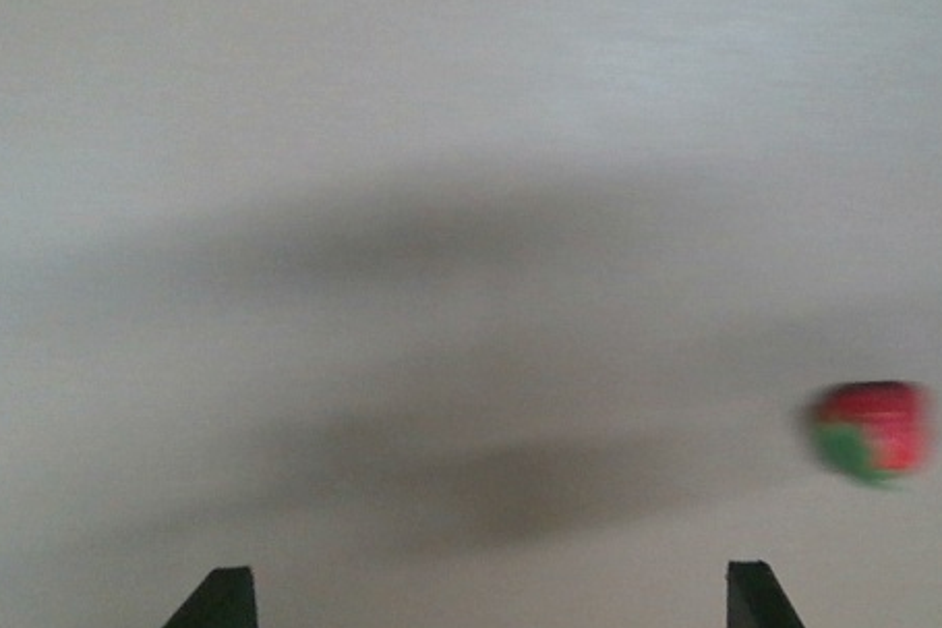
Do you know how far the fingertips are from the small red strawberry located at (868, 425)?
5.4 in

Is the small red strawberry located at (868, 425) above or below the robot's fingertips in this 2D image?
above

